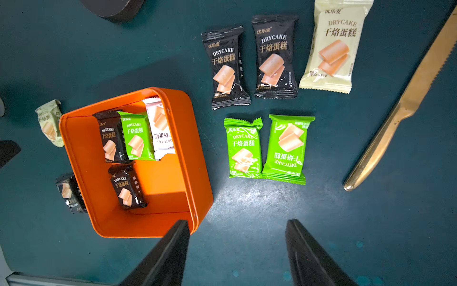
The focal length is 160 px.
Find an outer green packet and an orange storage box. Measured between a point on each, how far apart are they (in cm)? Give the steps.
Outer green packet: pixel (283, 167), depth ≈ 20.7 cm
Orange storage box: pixel (173, 179), depth ≈ 27.1 cm
Gap across the image ≈ 16.6 cm
Depth gap = 27.1 − 20.7 = 6.4 cm
Distance = √(gap across the image² + depth gap²) = √(16.6² + 6.4²) = 17.8 cm
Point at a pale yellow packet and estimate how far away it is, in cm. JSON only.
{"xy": [48, 111], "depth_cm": 29.5}
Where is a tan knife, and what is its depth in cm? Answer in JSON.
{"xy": [381, 138], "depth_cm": 18.3}
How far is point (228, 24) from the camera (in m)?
0.208
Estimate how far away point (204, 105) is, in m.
0.236
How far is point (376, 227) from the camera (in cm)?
20.7
